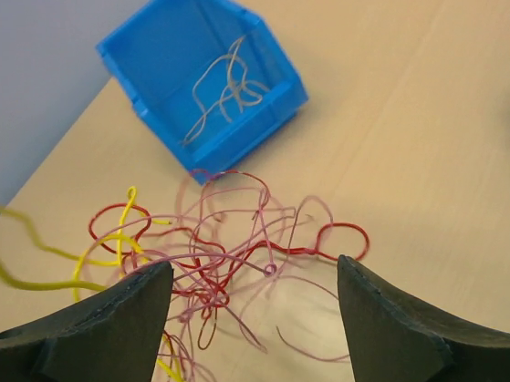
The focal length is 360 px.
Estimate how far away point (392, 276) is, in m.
0.292
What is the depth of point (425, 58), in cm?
38.3
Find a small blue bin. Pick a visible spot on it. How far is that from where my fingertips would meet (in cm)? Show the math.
Where the fingertips would meet: pixel (253, 266), depth ≈ 14.9 cm
Small blue bin: pixel (182, 50), depth ≈ 50.2 cm
Ahead = object depth - fingertip depth = 50.2 - 14.9 = 35.3 cm
Right of the fingertips ≈ -11.2 cm
Down from the fingertips ≈ -25.6 cm
Straight-line distance = √(ahead² + right² + down²) = √(35.3² + (-11.2)² + (-25.6)²) = 45.0 cm
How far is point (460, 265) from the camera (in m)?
0.275
